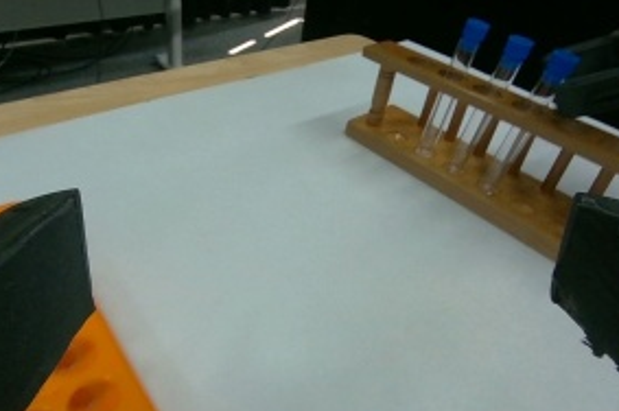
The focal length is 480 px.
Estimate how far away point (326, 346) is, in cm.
25.8
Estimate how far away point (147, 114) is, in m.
0.44
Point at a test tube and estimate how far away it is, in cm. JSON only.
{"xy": [477, 27], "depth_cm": 33.8}
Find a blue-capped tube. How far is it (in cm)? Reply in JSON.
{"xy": [563, 60], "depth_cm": 30.1}
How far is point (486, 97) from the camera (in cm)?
33.6
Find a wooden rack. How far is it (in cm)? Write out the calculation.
Pixel: (528, 206)
Edges: (489, 220), (537, 103)
Size in the image = sqrt((537 - 489)^2 + (220 - 103)^2) = 126 px
True size: about 9.1 cm
Distance from the camera = focal length * true size / size in the image = 480 * 9.1 / 126 = 34.7 cm
